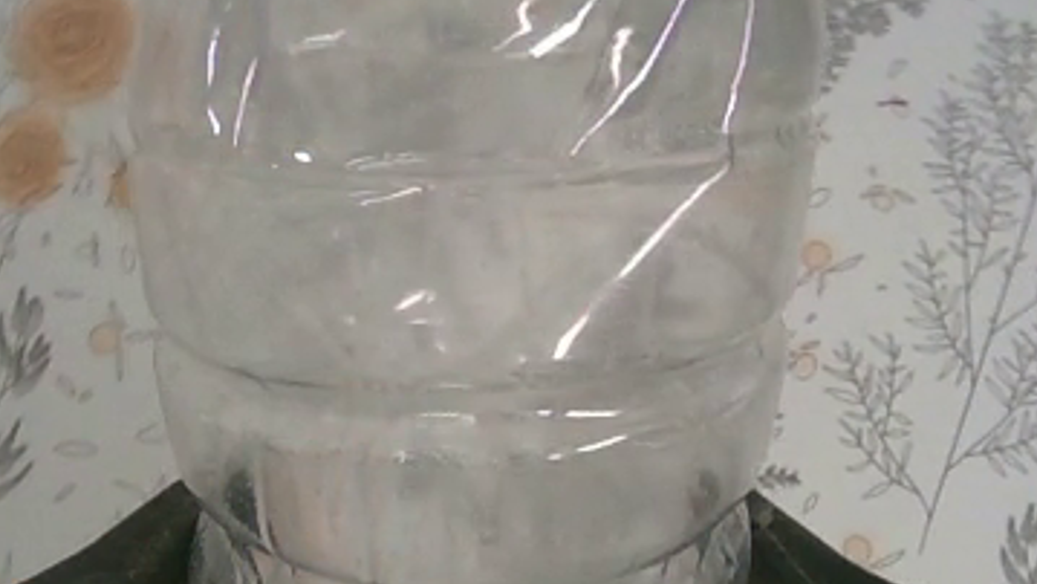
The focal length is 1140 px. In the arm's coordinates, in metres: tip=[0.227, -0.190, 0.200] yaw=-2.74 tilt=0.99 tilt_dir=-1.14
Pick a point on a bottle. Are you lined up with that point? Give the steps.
Bottle: pixel (475, 229)
Spot straight below the gripper: (472, 491)
Error right in the image ≈ 0.004 m
Error up in the image ≈ 0.022 m
Image right, in the arm's axes = (cos(yaw), sin(yaw)) = (cos(-2.74), sin(-2.74)) = (-0.920, -0.391)
Image up, in the arm's axes = (-sin(yaw), cos(yaw)) = (0.391, -0.920)
Move = error right × image right + error up × image up = 0.004 × (-0.920, -0.391) + 0.022 × (0.391, -0.920) = (0.005, -0.022) m
New position = tip + move = (0.227, -0.190) + (0.005, -0.022) = (0.232, -0.212) m
Distance to move = √(0.005² + (-0.022)²) = 0.023 m
Lined up (within 0.02 m)? 0.023 ≥ 0.02, so no
